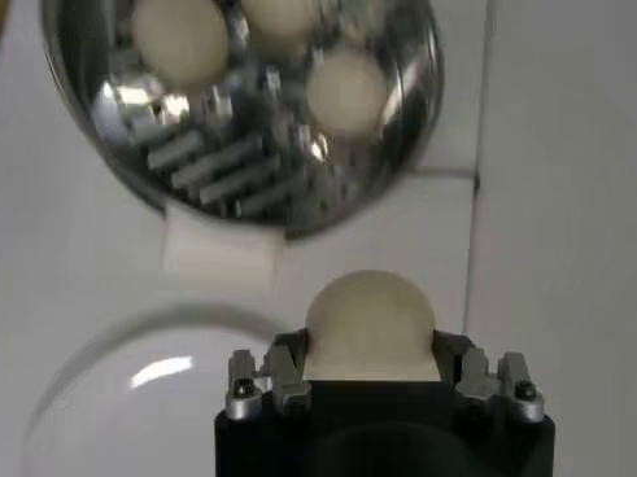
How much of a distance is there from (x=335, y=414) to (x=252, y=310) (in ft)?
1.232

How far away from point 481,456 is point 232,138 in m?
0.329

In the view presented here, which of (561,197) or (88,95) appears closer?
(88,95)

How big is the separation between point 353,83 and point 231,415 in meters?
0.297

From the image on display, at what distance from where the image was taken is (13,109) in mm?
479

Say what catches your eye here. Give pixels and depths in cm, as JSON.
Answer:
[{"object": "steamer", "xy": [241, 112], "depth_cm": 38.5}]

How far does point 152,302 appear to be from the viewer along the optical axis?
19.05 inches

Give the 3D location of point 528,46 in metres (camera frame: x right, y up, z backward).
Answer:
(0.296, 0.271, -0.574)

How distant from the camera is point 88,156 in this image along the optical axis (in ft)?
1.606

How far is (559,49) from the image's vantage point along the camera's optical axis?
55.4 cm

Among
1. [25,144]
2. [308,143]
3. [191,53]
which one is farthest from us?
[25,144]

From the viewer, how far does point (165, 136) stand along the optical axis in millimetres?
372

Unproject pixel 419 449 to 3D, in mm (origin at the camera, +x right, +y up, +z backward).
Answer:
(30, -63, -124)

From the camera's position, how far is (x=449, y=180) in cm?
60.1

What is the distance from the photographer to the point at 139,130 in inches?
14.40

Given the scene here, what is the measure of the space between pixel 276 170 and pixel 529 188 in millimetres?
362

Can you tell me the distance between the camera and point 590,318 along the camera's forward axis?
504mm

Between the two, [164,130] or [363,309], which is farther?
[164,130]
